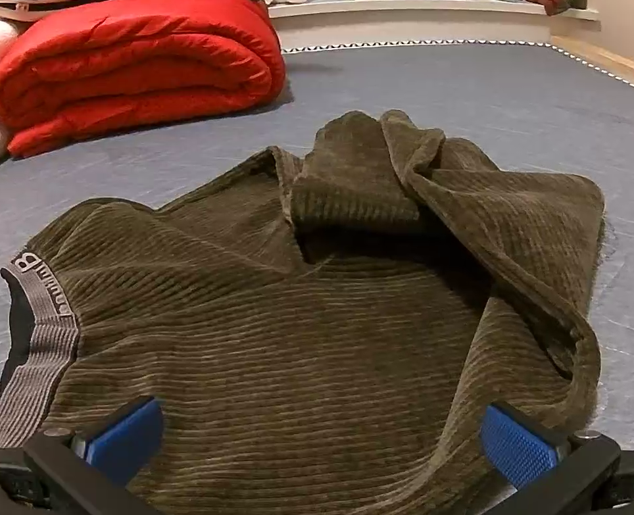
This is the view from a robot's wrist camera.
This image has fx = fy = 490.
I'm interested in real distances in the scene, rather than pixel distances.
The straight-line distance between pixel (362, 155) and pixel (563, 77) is 755 millimeters.
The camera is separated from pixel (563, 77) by 999 millimeters.
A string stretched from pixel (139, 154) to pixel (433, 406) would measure 651 millimeters.
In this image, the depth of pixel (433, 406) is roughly 289 millimeters.
